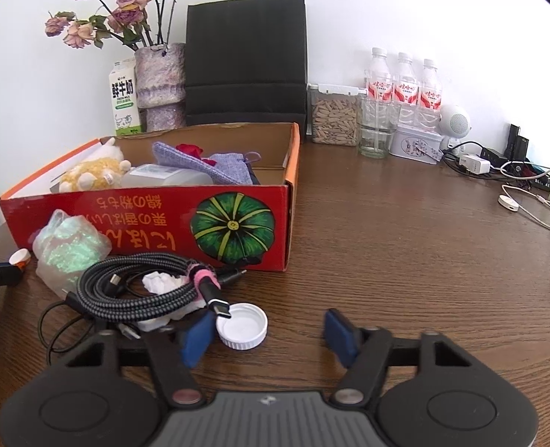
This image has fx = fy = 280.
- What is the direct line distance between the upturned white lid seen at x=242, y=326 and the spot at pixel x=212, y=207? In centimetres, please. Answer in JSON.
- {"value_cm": 7.7}
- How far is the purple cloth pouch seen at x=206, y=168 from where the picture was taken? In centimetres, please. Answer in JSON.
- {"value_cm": 20.3}
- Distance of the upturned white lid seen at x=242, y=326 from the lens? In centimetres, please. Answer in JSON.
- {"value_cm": 15.1}
